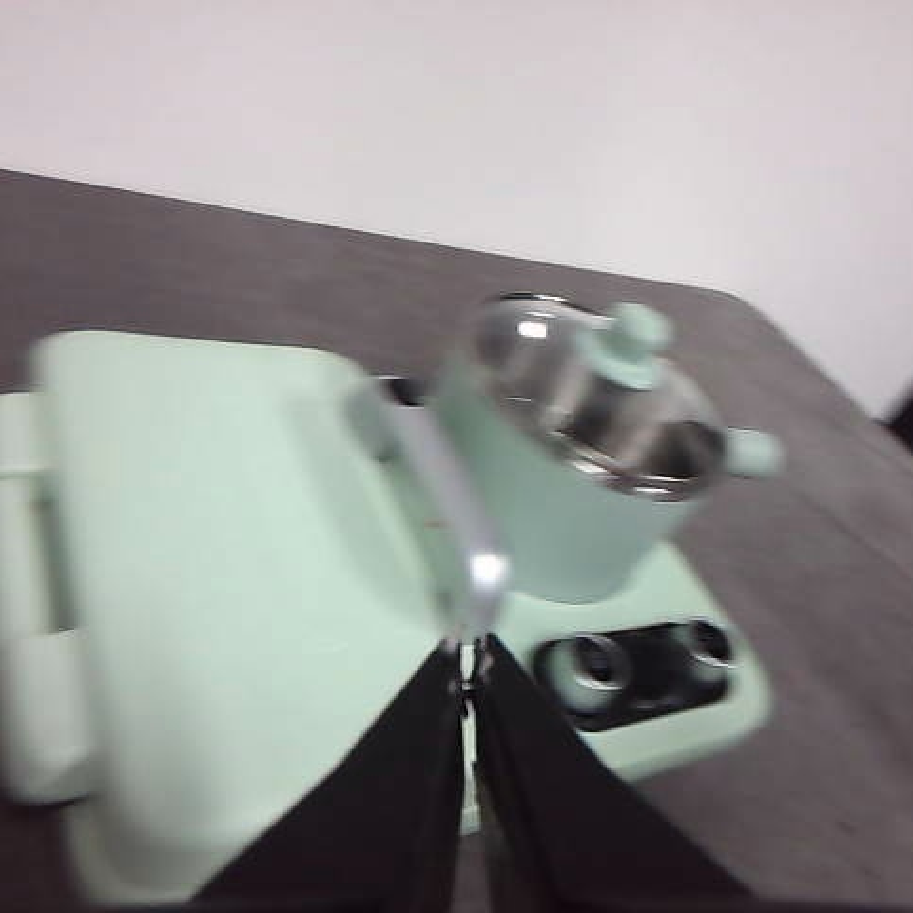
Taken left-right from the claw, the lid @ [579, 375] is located 0.057m right.
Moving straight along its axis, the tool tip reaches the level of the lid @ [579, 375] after 0.336m.
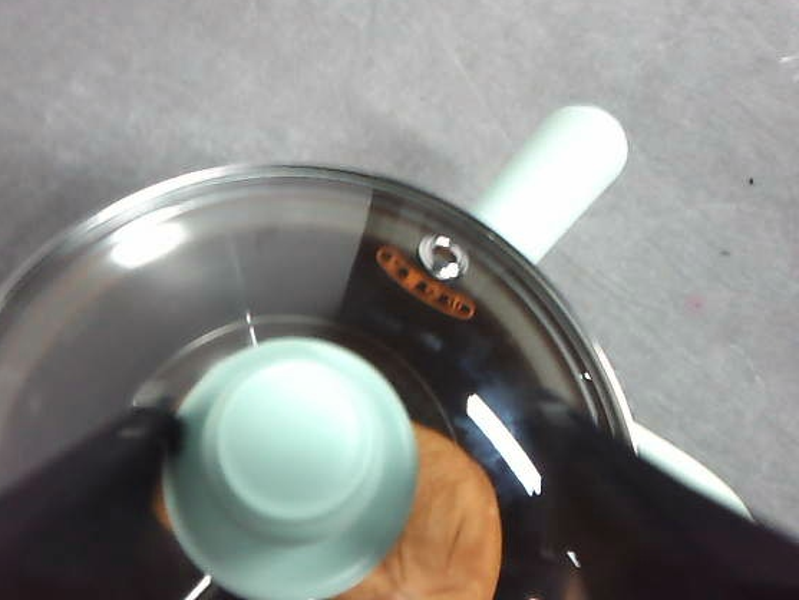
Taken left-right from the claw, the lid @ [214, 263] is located 0.040m left.
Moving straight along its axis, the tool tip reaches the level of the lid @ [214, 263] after 0.067m.
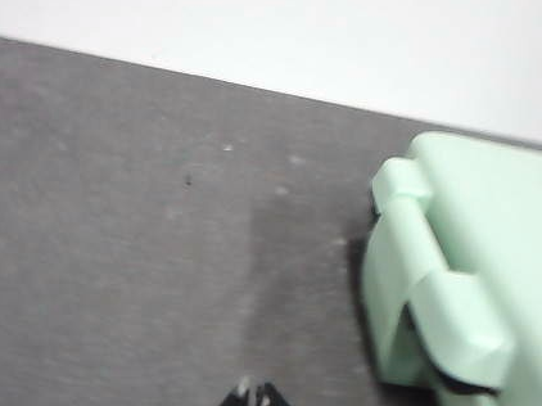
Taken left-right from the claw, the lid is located 0.112m right.
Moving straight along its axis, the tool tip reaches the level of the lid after 0.110m.
